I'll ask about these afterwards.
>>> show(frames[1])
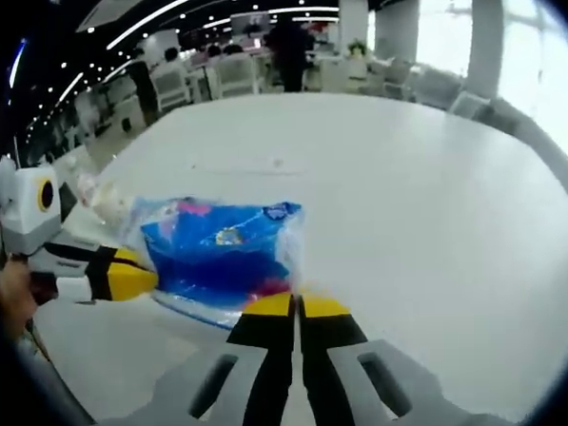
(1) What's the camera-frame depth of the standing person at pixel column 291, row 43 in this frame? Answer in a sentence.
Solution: The camera depth at the standing person at pixel column 291, row 43 is 1.719 m.
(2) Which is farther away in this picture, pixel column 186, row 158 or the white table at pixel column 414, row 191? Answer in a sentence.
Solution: Between pixel column 186, row 158 and the white table at pixel column 414, row 191, the greater distance from the camera belongs to pixel column 186, row 158.
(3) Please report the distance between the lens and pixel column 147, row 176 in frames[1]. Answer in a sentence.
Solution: The range from the camera to pixel column 147, row 176 in frames[1] is 0.434 m.
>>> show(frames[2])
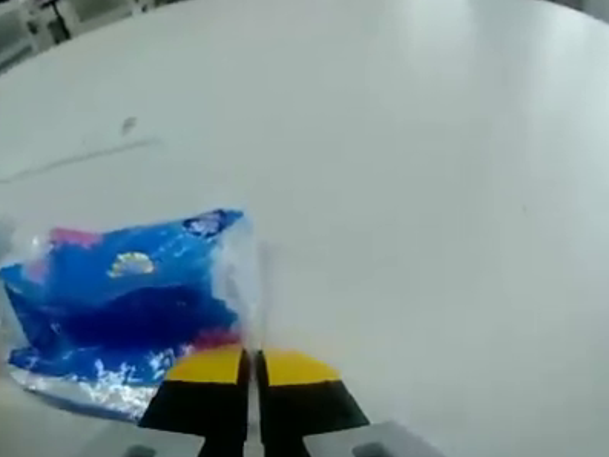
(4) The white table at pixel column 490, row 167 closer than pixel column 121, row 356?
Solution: no
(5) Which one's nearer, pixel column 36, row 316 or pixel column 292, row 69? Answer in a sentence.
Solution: Between pixel column 36, row 316 and pixel column 292, row 69, the one closer to the camera is pixel column 36, row 316.
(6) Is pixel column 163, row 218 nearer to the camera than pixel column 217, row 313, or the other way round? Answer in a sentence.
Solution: When pixel column 217, row 313 and pixel column 163, row 218 are compared by distance to the camera, the closer is pixel column 217, row 313.
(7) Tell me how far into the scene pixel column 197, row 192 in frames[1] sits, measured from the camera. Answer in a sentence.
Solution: Pixel column 197, row 192 in frames[1] sits 0.359 m from the camera.
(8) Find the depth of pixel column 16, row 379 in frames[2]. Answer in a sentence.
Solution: Along the camera's viewing axis, pixel column 16, row 379 in frames[2] is 0.106 m out.
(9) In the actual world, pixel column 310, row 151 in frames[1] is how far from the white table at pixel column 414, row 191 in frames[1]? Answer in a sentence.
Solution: Measured point to point, pixel column 310, row 151 in frames[1] and the white table at pixel column 414, row 191 in frames[1] are 0.228 m apart.
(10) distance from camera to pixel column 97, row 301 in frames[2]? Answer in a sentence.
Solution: Pixel column 97, row 301 in frames[2] sits 0.115 m from the camera.
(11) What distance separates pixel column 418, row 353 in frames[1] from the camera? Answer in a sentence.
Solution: By my estimate, pixel column 418, row 353 in frames[1] is 0.142 m from the camera.
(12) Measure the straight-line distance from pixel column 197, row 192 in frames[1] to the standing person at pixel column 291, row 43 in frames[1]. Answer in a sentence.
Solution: In the real scene, pixel column 197, row 192 in frames[1] and the standing person at pixel column 291, row 43 in frames[1] are separated by 2.365 m, point to point.
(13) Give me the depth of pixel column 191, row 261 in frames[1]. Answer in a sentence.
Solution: Pixel column 191, row 261 in frames[1] sits 0.131 m from the camera.
